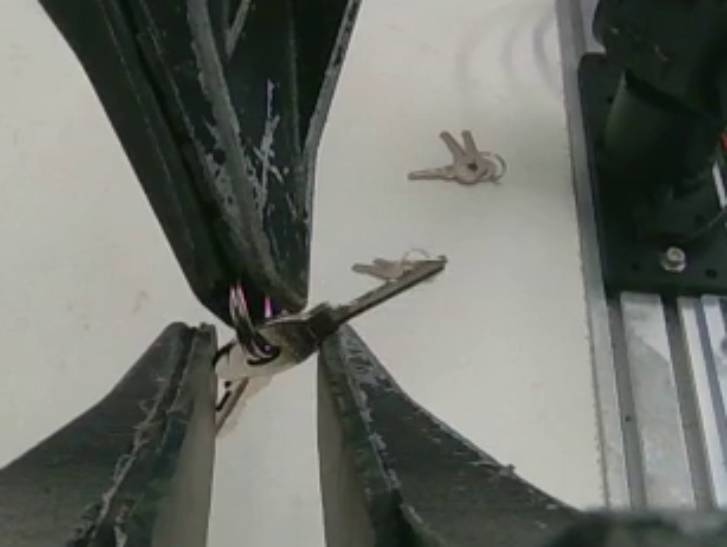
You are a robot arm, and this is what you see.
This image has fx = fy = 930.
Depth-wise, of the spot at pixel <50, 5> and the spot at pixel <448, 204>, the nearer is the spot at pixel <50, 5>.
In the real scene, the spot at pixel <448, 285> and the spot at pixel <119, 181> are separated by 0.204m, point to point.
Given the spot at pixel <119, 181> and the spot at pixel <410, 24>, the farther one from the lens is the spot at pixel <410, 24>.
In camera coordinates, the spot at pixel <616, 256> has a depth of 0.524m.
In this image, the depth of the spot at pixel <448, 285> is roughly 0.511m.
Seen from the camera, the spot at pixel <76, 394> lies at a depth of 0.452m.
